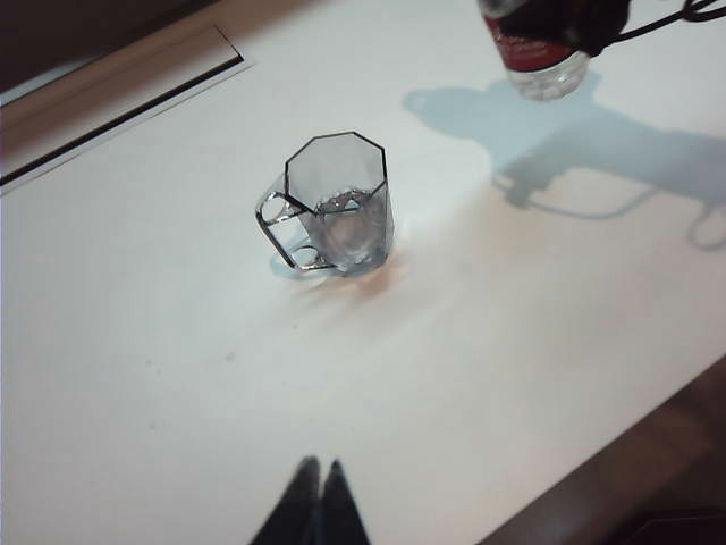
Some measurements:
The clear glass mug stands 103 millimetres high.
